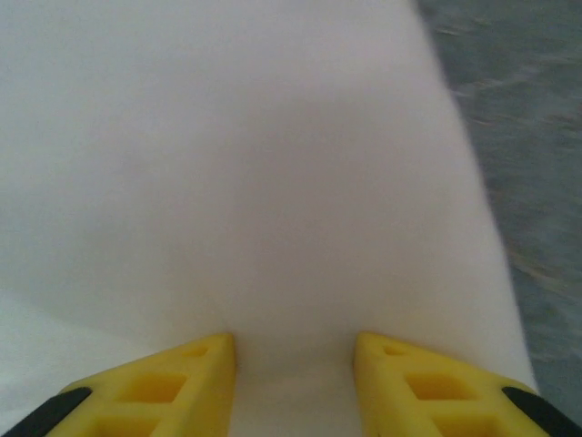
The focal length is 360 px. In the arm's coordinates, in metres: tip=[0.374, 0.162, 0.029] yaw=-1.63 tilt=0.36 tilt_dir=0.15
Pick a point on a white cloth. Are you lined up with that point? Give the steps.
White cloth: pixel (251, 168)
Going straight down, the gripper lands at: (299, 328)
Error right in the picture ≈ -0.014 m
Error up in the picture ≈ 0.047 m
Picture right, in the arm's axes = (cos(yaw), sin(yaw)) = (cos(-1.63), sin(-1.63)) = (-0.059, -0.998)
Picture up, in the arm's axes = (-sin(yaw), cos(yaw)) = (0.998, -0.059)
Move = error right * picture right + error up * picture up = -0.014 * (-0.059, -0.998) + 0.047 * (0.998, -0.059) = (0.048, 0.011) m
New position = tip + move = (0.374, 0.162) + (0.048, 0.011) = (0.422, 0.173) m
Length of the move = sqrt(0.048^2 + 0.011^2) = 0.049 m
Lined up (within 0.02 m)? 0.049 >= 0.02, so no
